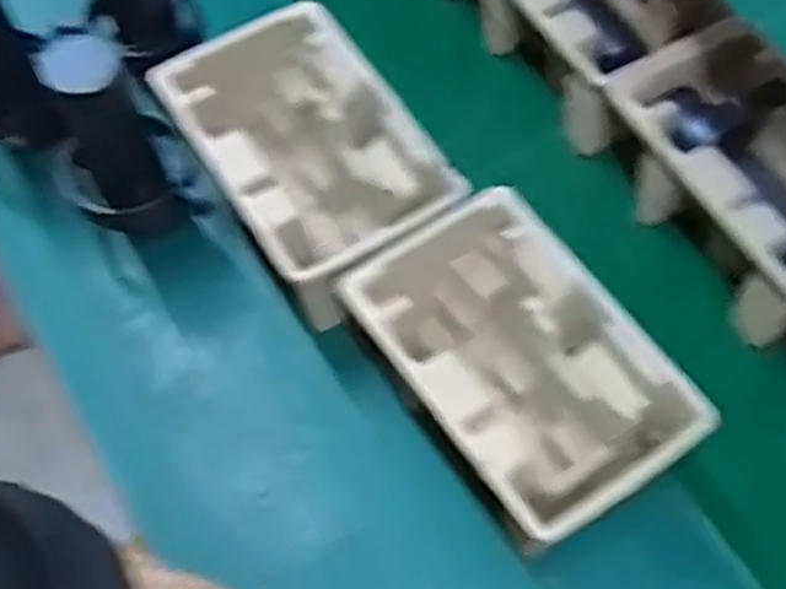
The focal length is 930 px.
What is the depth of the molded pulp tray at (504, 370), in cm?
64.3
